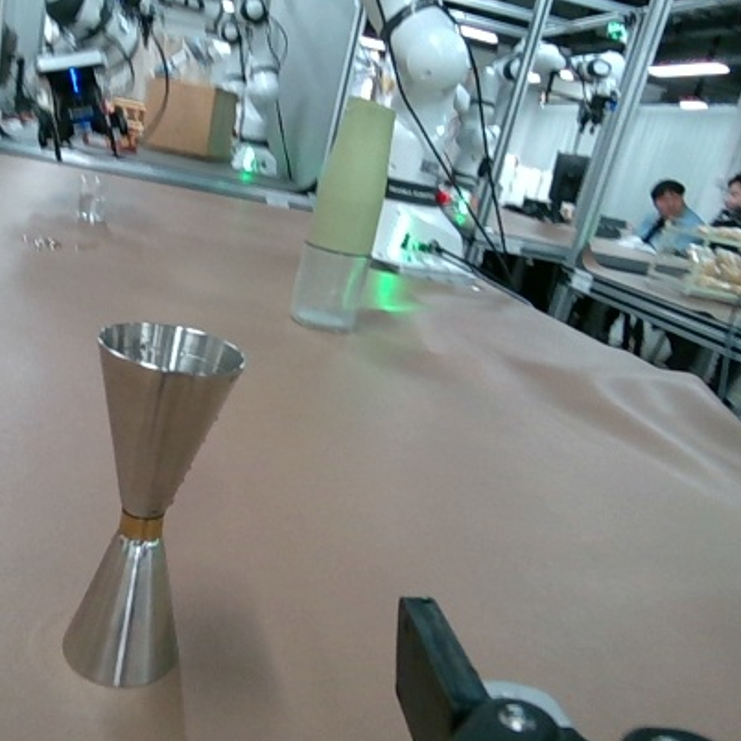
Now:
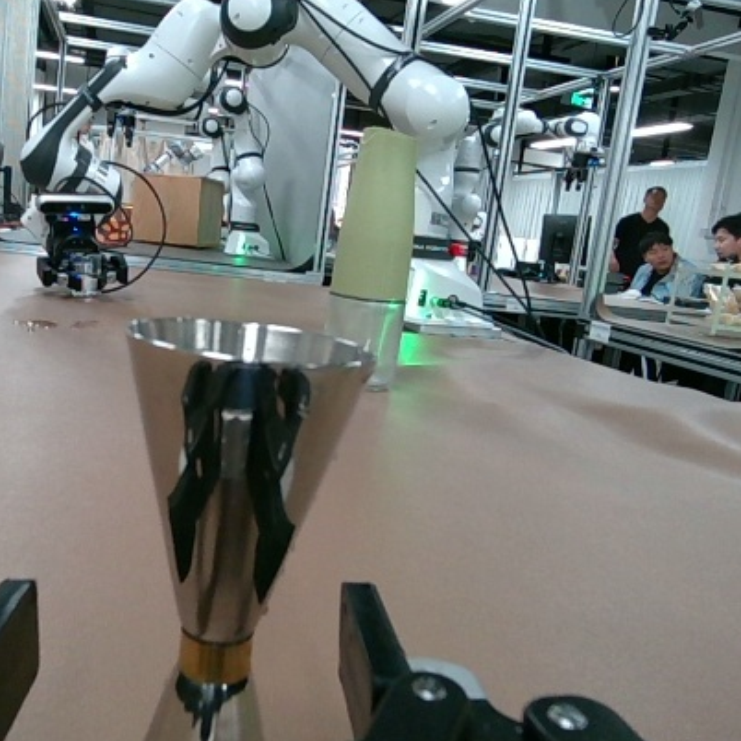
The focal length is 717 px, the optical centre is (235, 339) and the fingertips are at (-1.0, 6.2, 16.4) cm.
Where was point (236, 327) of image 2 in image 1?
[169, 328]
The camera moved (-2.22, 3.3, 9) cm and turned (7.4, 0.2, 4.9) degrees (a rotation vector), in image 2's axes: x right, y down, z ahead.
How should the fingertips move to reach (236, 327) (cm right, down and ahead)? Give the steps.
Same point in image 1: (169, 328)
Lens distortion: small
With the camera's turn undone = (169, 328) rotated by (-7.4, -0.2, -4.9) degrees = (169, 427)
Parallax in y = 427 − 327 = 100 px
Pixels from centre = 427 − 339 = 88 px
Depth = (focal length × move down − pixels from centre × move ahead) / parallax = (717 × 3.3 − 88 × 9) / 100 = (2366.1 − 792) / 100 = 1574.1 / 100 = 15.7 cm
Right of the camera = (x − centre x) × depth / focal length = (236 − 235) × 15.7 / 717 = 0.0 cm
Down from the camera = (y − centre y) × depth / focal length = (327 − 339) × 15.7 / 717 = -0.3 cm
Offset = (right, down, depth) − fingertips = (0.0, -0.3, 15.7) − (-1.0, 6.2, 16.4) = (1.0, -6.5, -0.7) cm
Is that point where the fingertips would close? no
